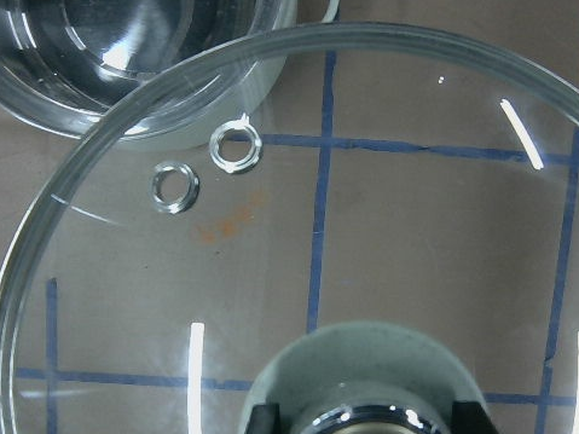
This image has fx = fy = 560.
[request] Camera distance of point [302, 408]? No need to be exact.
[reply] The distance from the camera to point [302, 408] comes out to 14 centimeters.
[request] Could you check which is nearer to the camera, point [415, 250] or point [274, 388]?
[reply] Out of point [415, 250] and point [274, 388], closest to the camera is point [274, 388].
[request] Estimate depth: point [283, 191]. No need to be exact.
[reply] The z-distance from the camera to point [283, 191] is 52 centimeters.
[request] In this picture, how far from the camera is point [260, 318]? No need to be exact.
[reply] From the viewpoint of this photo, point [260, 318] is 53 centimeters away.
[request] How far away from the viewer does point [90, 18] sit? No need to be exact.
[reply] The camera is separated from point [90, 18] by 47 centimeters.
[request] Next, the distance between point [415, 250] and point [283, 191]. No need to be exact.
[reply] Taking depth into account, point [415, 250] and point [283, 191] are 14 centimeters apart.
